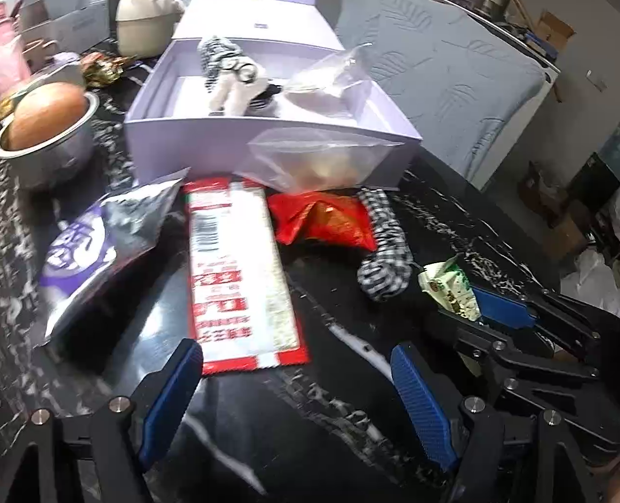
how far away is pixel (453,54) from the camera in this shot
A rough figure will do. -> 45 centimetres
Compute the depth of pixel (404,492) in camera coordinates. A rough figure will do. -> 12 centimetres
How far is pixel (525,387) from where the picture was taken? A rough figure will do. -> 10 centimetres
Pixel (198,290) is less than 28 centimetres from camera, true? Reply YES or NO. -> YES
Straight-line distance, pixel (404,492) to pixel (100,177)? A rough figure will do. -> 31 centimetres
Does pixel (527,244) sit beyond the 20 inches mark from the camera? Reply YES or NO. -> NO
